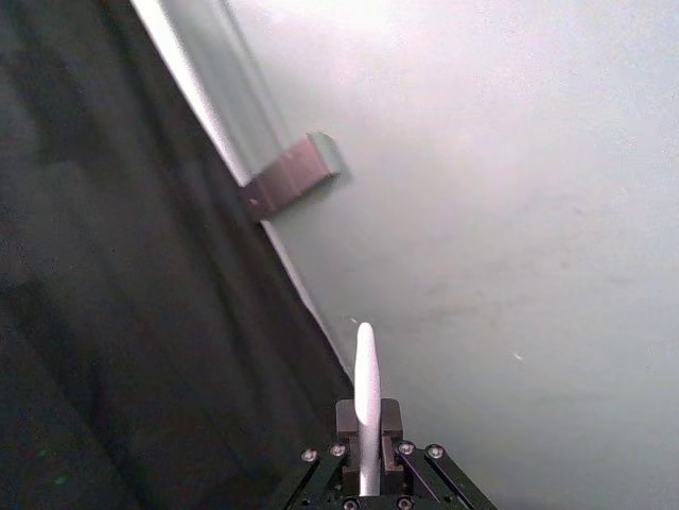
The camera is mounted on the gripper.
- depth at the spot at (634,248): 556 millimeters
- distant one of the handle at pixel (366,408), the spot at (611,432): The spot at (611,432)
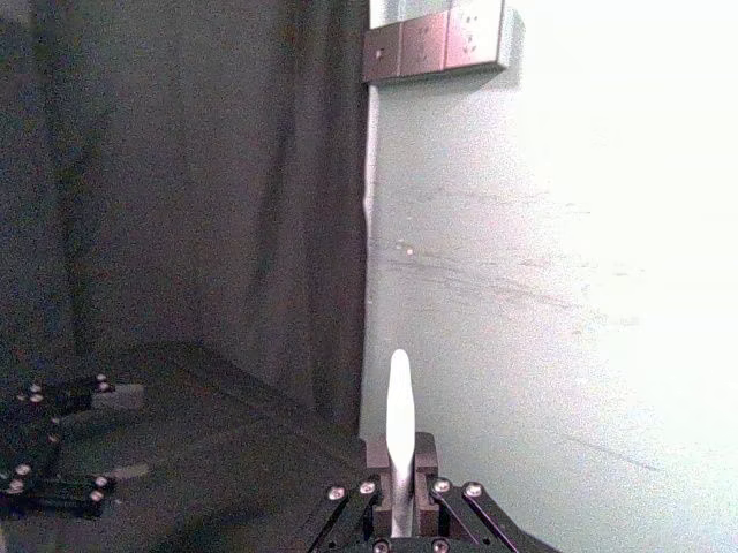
- depth at the spot at (28,166): 600 millimeters
- distant one of the spot at (104,303), the spot at (685,498): The spot at (104,303)
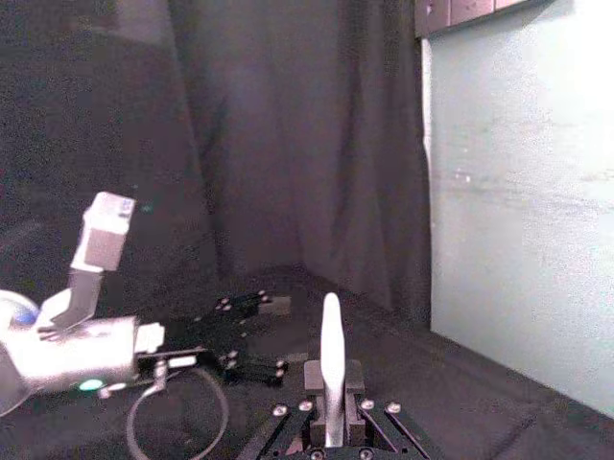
- depth at the spot at (298,427): 117 millimeters
- distant one of the spot at (165,355), the handle at pixel (331,359): The spot at (165,355)
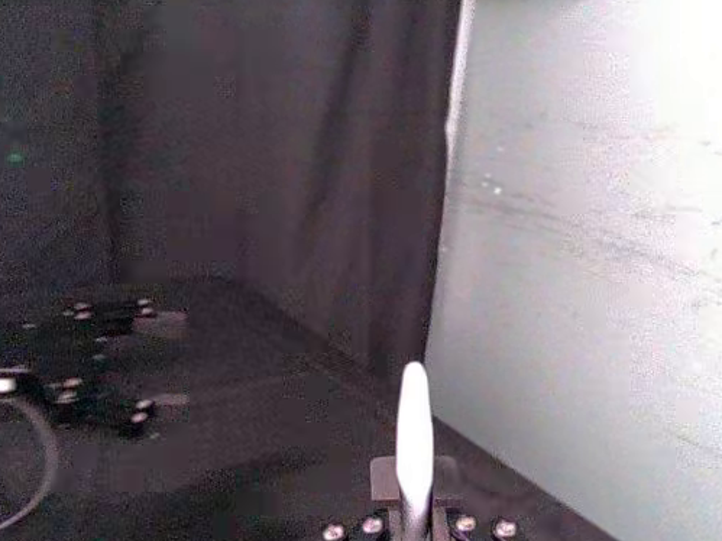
- depth at the handle at pixel (414,456): 145 millimeters
- distant one of the spot at (672,469), the spot at (261,420): The spot at (672,469)
